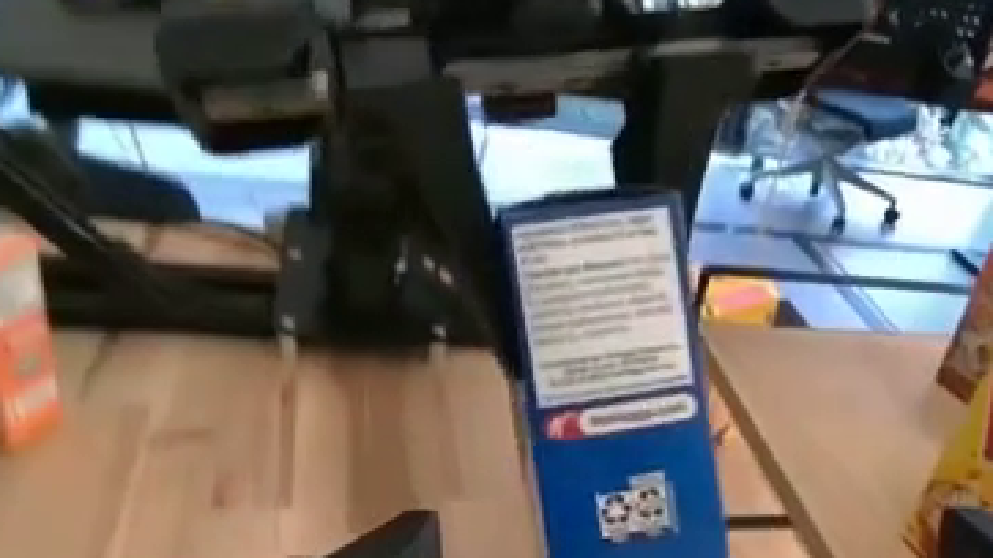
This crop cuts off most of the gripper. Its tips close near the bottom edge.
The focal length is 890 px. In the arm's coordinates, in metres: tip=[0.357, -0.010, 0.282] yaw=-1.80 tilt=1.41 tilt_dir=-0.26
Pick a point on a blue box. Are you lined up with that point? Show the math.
Blue box: pixel (614, 395)
Where the gripper would land if it went straight down: below the image
Offset right in the image: about -0.005 m
Offset up in the image: about 0.092 m
Image right, in the arm's axes = (cos(yaw), sin(yaw)) = (cos(-1.80), sin(-1.80)) = (-0.227, -0.974)
Image up, in the arm's axes = (-sin(yaw), cos(yaw)) = (0.974, -0.227)
Move = offset right * image right + offset up * image up = -0.005 * (-0.227, -0.974) + 0.092 * (0.974, -0.227) = (0.091, -0.016) m
New position = tip + move = (0.357, -0.010) + (0.091, -0.016) = (0.448, -0.026) m
Distance to move = sqrt(0.091^2 + (-0.016)^2) = 0.092 m
Lined up (within 0.02 m)? 0.092 >= 0.02, so no
